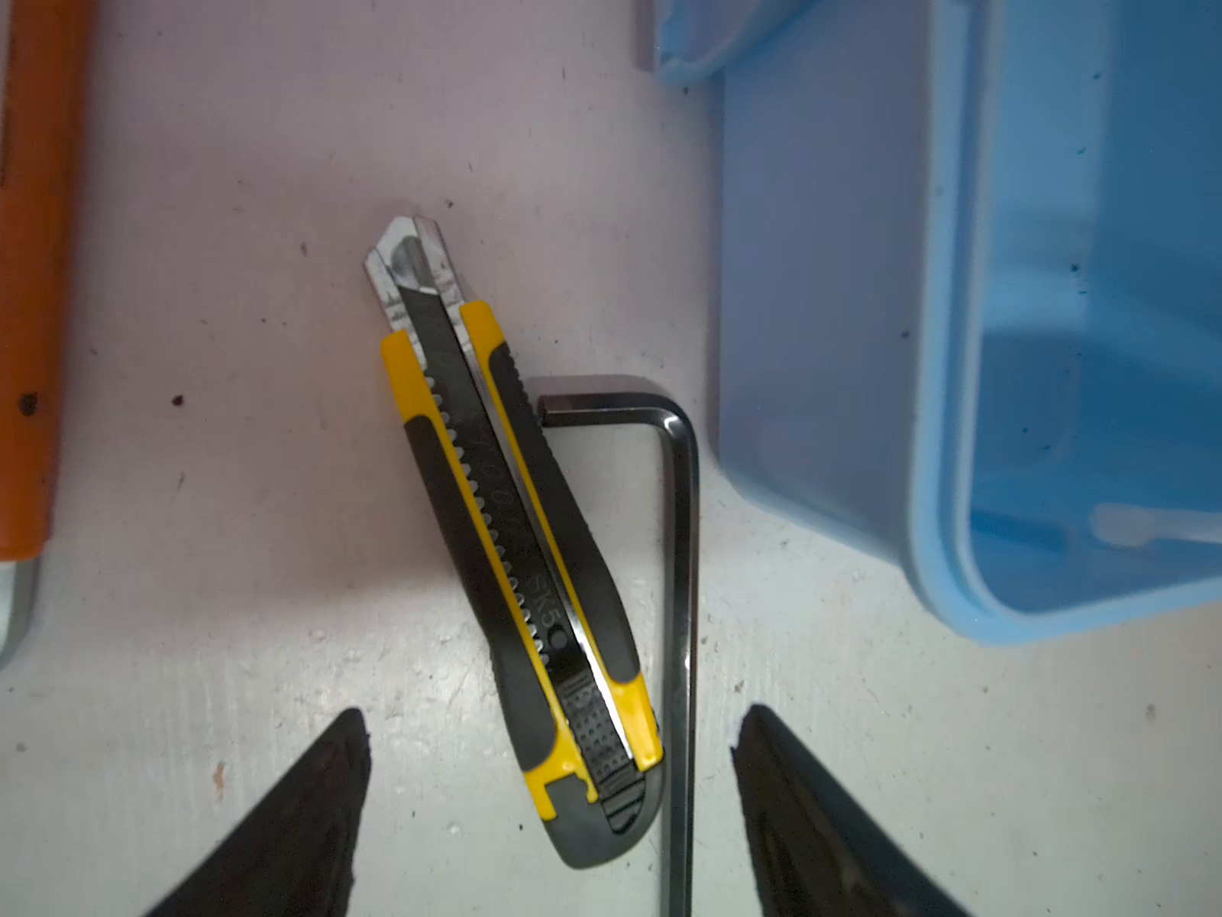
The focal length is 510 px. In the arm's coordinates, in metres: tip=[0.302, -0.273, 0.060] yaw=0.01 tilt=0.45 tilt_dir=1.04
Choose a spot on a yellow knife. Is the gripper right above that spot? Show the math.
Yellow knife: at (510, 540)
Going straight down, the gripper lands at: (509, 657)
Gap right in the image ≈ 0.001 m
Gap up in the image ≈ 0.026 m
Image right, in the arm's axes = (cos(yaw), sin(yaw)) = (cos(0.01), sin(0.01)) = (1.000, 0.010)
Image up, in the arm's axes = (-sin(yaw), cos(yaw)) = (-0.010, 1.000)
Move = gap right · image right + gap up · image up = 0.001 · (1.000, 0.010) + 0.026 · (-0.010, 1.000) = (0.001, 0.026) m
New position = tip + move = (0.302, -0.273) + (0.001, 0.026) = (0.303, -0.247) m
Distance to move = √(0.001² + 0.026²) = 0.026 m
Lined up (within 0.02 m)? 0.026 ≥ 0.02, so no
